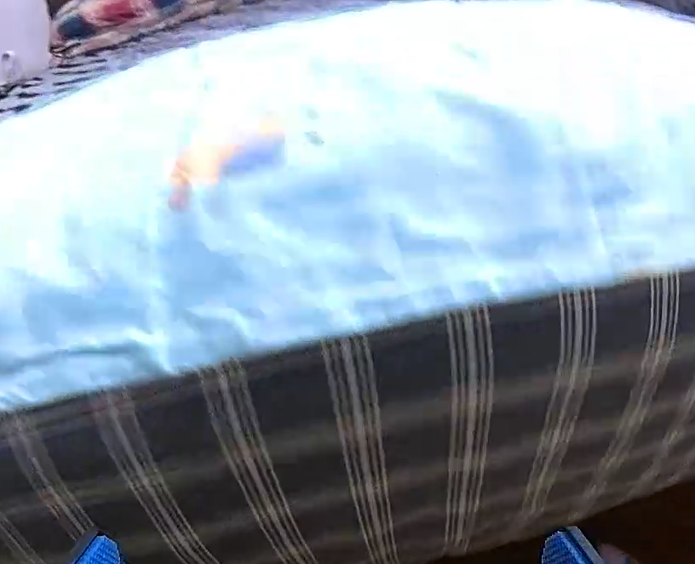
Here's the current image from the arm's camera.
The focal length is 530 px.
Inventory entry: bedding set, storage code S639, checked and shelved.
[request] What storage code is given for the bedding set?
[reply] The storage code is S639.
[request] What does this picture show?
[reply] It shows a gripper's view of a pale cloth-covered surface, probably a bed, with dark striped fabric along its side.
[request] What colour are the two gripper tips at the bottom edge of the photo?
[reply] The gripper tips are blue.
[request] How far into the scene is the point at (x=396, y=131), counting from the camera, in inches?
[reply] 7.1 inches
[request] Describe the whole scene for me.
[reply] A wide, padded surface that looks like a bed is covered on top with a pale blue cloth, and its side is dark fabric with light stripes. A small, blurry patch of orange and bluish purple is on the cloth. Two blue gripper tips show at the bottom, and some patterned fabric and part of a white object are at the top left.
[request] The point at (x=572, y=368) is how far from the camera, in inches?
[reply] 6.9 inches
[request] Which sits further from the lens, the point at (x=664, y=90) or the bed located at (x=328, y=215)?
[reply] the point at (x=664, y=90)
